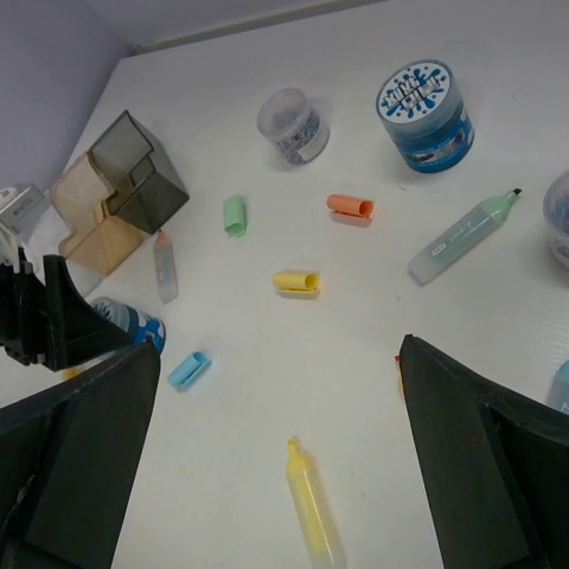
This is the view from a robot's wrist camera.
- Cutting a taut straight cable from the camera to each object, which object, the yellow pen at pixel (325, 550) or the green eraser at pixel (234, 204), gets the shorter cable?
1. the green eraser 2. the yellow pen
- 2
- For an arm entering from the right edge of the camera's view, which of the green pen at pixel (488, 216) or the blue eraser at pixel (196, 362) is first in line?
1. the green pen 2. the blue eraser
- 1
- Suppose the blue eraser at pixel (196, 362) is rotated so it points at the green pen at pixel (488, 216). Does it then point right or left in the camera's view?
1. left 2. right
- 2
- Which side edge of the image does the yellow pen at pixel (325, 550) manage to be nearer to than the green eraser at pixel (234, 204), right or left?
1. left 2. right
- 2
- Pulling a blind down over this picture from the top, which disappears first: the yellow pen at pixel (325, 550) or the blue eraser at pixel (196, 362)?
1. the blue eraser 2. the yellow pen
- 1
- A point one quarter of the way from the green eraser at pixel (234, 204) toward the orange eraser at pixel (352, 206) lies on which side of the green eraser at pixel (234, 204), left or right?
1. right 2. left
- 1
